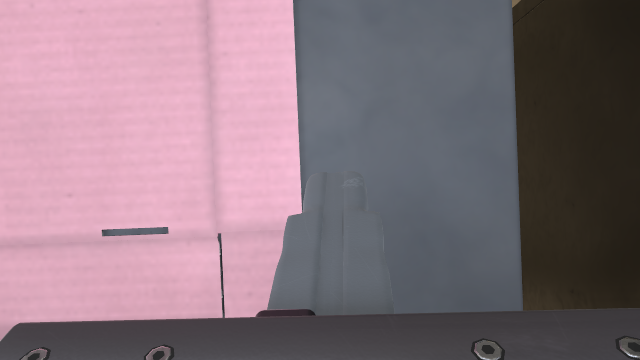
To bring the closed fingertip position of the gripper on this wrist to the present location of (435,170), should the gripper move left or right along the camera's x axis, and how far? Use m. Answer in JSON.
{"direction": "right", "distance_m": 0.056}

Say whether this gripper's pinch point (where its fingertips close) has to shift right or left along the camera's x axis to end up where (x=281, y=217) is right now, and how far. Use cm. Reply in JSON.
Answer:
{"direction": "left", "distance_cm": 2.7}

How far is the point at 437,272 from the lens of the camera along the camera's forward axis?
245 millimetres

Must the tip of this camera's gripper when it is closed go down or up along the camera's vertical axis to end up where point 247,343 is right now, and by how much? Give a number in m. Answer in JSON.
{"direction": "down", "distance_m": 0.020}

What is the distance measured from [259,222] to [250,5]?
0.386ft

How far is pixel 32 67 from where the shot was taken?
0.25m

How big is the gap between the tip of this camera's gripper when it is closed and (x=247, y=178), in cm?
9.3

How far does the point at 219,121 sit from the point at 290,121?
0.04 meters

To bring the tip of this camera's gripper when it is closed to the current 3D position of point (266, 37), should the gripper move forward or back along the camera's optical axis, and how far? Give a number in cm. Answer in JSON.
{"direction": "forward", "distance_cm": 8.0}

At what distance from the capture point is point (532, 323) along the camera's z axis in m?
0.07

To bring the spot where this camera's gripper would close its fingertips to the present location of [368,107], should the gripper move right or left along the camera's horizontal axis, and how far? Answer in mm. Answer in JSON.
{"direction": "right", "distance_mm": 20}

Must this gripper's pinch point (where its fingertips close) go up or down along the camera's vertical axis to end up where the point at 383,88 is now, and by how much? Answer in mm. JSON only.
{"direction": "up", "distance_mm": 56}

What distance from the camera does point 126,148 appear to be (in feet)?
0.81

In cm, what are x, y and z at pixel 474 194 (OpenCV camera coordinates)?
(8.4, 0.8, 24.4)

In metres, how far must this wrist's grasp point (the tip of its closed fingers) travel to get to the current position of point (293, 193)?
0.08

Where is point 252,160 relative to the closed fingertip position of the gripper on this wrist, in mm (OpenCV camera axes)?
(-43, -17, 81)

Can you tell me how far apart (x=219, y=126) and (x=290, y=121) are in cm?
3.9

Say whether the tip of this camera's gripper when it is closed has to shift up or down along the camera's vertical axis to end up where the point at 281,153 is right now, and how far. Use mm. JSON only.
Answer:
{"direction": "up", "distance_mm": 20}

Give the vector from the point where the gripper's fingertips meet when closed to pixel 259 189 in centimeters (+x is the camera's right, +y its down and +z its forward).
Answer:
(-3.9, -0.1, 8.1)

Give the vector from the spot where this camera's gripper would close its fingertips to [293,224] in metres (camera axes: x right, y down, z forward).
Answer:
(-0.014, 0.007, -0.036)
